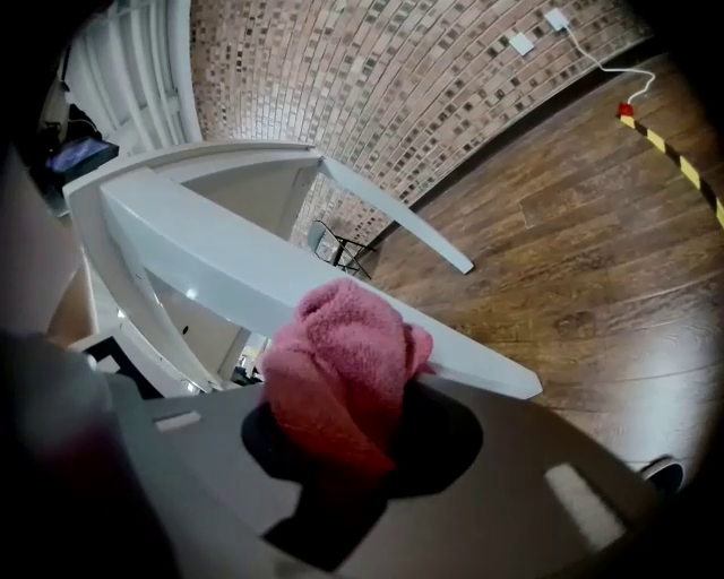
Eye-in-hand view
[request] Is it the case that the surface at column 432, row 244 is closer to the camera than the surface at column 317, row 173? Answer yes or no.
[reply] no
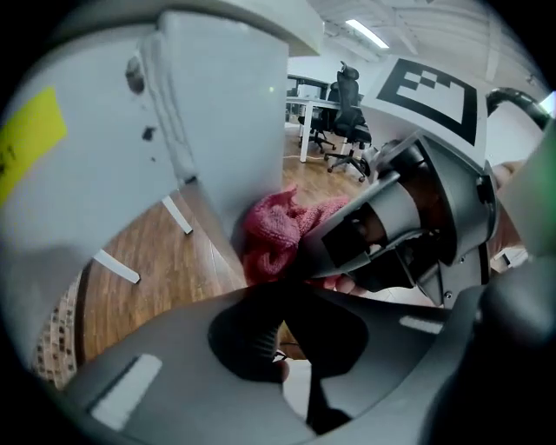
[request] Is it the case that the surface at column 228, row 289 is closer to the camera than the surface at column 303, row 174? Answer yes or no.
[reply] yes
